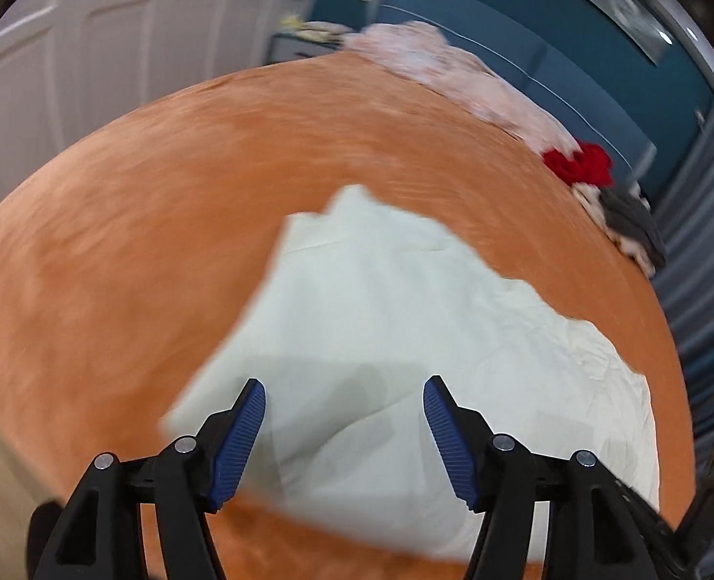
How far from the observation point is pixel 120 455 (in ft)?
0.382

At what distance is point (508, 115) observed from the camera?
1017 millimetres

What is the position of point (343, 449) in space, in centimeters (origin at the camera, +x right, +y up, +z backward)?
(-0.6, -7.7, -13.2)

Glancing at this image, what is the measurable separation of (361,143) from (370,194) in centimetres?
14.3

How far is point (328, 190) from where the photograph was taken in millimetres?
335

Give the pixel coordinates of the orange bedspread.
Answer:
(124, 274)

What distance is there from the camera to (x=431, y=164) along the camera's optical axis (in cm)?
49.3

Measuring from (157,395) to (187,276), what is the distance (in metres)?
0.095

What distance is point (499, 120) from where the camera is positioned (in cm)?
102.3

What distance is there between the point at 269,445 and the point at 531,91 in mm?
1891

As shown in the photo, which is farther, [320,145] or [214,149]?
[320,145]

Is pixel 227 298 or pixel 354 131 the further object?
pixel 354 131

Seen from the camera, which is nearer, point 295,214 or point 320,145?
point 295,214

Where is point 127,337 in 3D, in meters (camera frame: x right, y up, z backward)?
(-0.156, -0.030, -0.161)

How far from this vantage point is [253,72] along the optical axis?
1.776ft

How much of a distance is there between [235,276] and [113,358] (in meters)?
0.114

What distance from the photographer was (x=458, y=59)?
100.3 cm

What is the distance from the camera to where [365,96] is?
63.5cm
